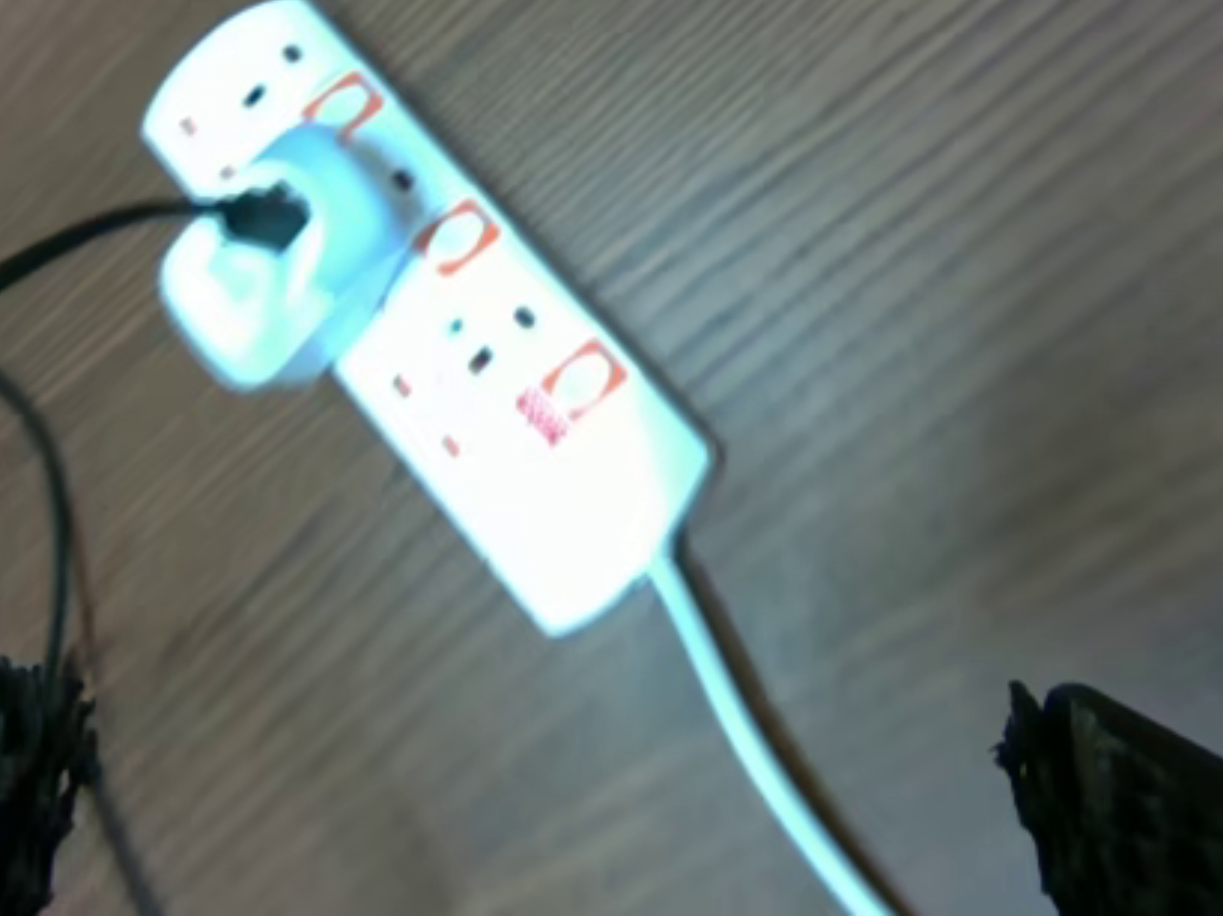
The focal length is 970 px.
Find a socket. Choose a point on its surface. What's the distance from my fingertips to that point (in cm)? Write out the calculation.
Where the fingertips would meet: at (562, 729), depth ≈ 9.5 cm
Socket: at (544, 437), depth ≈ 26.6 cm
Forward = object depth − fingertip depth = 26.6 − 9.5 = 17.1 cm
Right of the fingertips ≈ -0.5 cm
Down from the fingertips ≈ -1.7 cm
Distance = √(forward² + right² + down²) = √(17.1² + (-0.5)² + (-1.7)²) = 17.2 cm
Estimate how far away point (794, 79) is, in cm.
27.3
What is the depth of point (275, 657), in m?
0.317
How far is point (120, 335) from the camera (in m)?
0.338
